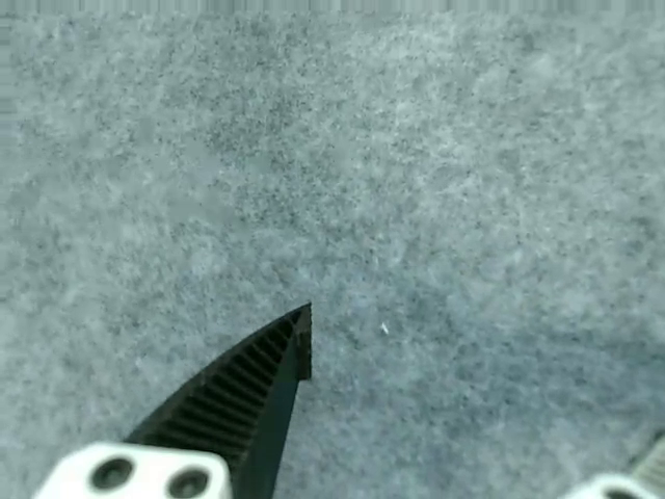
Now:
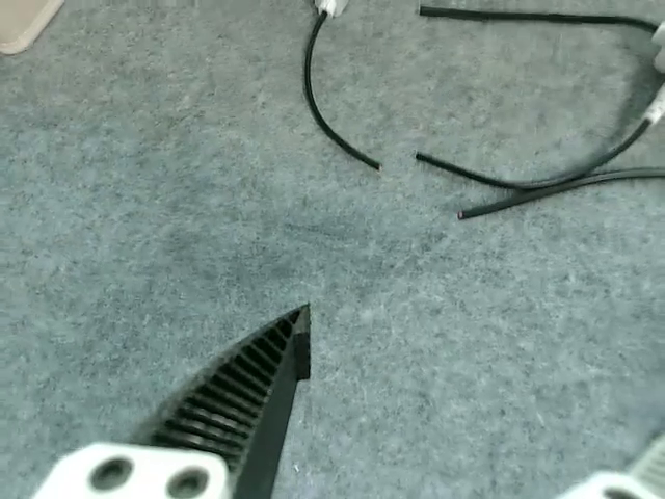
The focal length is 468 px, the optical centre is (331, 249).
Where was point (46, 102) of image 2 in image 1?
out of view
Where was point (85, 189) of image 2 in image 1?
out of view
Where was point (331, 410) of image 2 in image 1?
[456, 239]
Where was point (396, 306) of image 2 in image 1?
[593, 65]
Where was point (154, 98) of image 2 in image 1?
out of view
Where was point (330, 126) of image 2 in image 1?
out of view
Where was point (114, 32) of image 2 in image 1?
out of view
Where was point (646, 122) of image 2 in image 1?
out of view
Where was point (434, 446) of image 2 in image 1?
[660, 312]
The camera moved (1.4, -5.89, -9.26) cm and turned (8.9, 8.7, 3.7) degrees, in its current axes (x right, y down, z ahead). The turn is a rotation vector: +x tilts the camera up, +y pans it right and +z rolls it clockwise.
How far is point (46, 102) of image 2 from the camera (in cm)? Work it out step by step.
In image 1: out of view, so can't triangulate
Depth: about 31.1 cm
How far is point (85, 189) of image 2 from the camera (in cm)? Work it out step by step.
In image 1: out of view, so can't triangulate
Depth: about 28.2 cm
